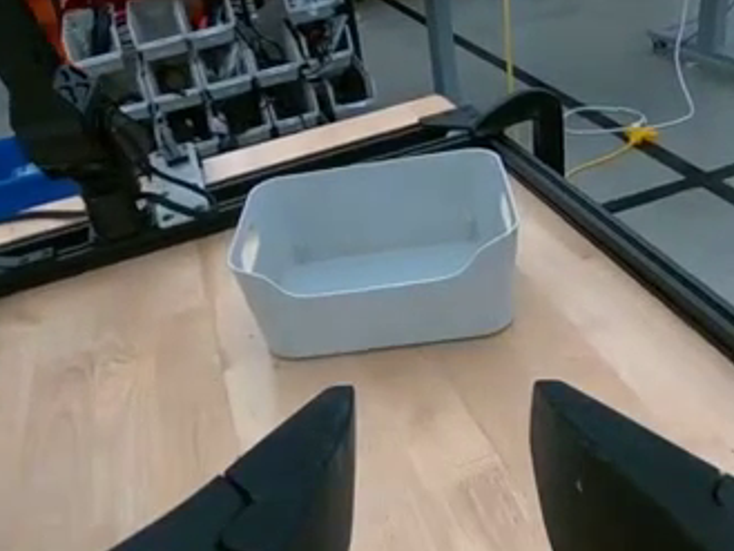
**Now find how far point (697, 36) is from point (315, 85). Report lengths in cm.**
172.2 cm

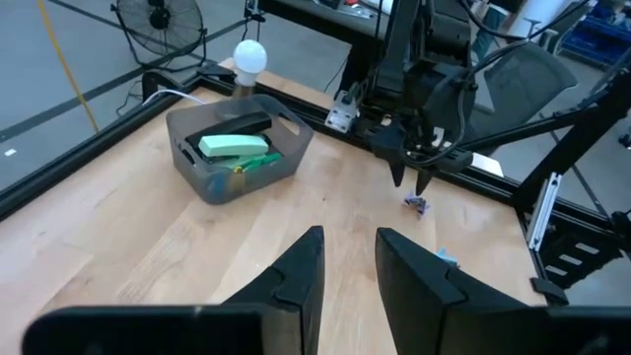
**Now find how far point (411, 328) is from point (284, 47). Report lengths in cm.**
336.9 cm

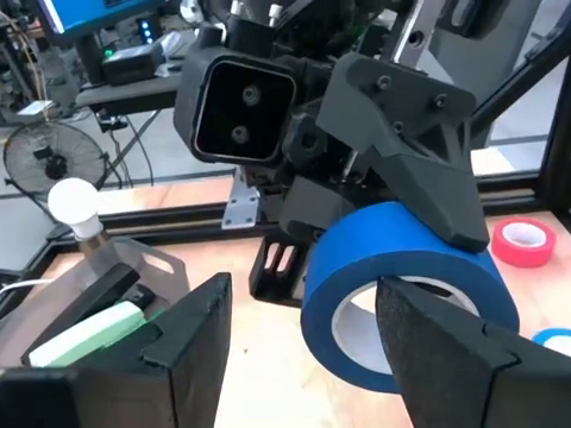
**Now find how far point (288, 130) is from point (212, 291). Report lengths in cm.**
10.1 cm

